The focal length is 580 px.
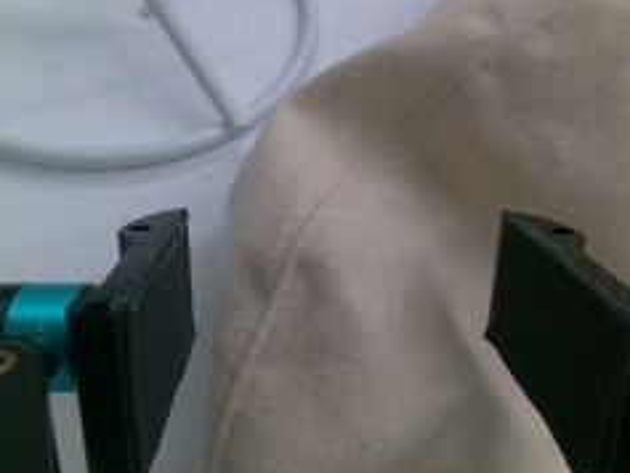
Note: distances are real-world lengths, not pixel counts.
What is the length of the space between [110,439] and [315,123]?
75 millimetres

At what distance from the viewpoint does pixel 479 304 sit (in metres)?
0.094

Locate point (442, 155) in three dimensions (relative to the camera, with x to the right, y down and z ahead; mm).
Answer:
(25, -16, 115)

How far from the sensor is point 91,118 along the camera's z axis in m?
0.158

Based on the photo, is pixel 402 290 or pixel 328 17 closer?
pixel 402 290

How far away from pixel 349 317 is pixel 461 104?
0.047 m

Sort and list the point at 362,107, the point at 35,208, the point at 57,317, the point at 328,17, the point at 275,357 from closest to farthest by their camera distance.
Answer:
the point at 57,317, the point at 275,357, the point at 362,107, the point at 35,208, the point at 328,17

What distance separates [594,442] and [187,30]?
0.156 meters

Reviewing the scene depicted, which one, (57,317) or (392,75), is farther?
(392,75)

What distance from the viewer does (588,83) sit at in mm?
104

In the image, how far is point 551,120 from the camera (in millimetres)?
107

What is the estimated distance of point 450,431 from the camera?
9.3 cm

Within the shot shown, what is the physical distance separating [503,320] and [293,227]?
1.56 inches

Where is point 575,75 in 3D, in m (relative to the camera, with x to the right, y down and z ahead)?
(0.047, -0.029, 0.105)

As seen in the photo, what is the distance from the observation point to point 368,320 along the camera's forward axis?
0.320 feet

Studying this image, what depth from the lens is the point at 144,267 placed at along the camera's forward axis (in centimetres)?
7.8

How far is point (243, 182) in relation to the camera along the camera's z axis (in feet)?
0.397

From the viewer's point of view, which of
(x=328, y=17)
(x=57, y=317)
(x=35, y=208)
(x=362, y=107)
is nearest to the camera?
(x=57, y=317)

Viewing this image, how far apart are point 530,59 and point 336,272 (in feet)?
0.172

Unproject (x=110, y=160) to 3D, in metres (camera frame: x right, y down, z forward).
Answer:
(-0.054, -0.020, 0.150)

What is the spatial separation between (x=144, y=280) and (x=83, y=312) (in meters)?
0.010

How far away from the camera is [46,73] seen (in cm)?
16.2

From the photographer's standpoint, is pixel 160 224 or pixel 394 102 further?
pixel 394 102
